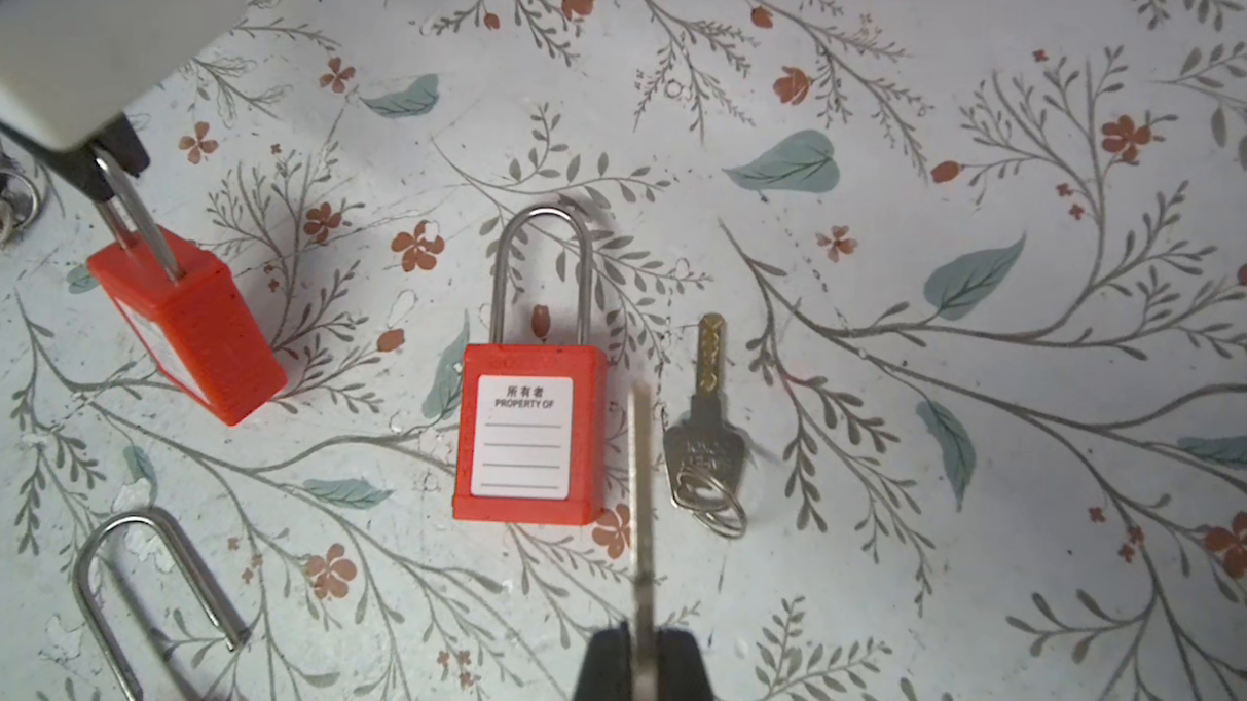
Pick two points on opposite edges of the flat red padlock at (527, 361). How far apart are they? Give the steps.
Real size ~ 4.0 cm
Edges: (463, 359), (606, 365)
Size in the image = sqrt((606 - 463)**2 + (365 - 359)**2) = 143 px
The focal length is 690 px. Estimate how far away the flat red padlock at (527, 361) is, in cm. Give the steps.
Depth = focal length * real size / size in the image = 690 * 4.0 / 143 = 19.3 cm
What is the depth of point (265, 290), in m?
0.229
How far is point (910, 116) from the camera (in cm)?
21.2
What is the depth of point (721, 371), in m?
0.204
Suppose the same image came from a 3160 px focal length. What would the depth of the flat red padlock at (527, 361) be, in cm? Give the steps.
Depth = focal length * real size / size in the image = 3160 * 4.0 / 143 = 88.4 cm
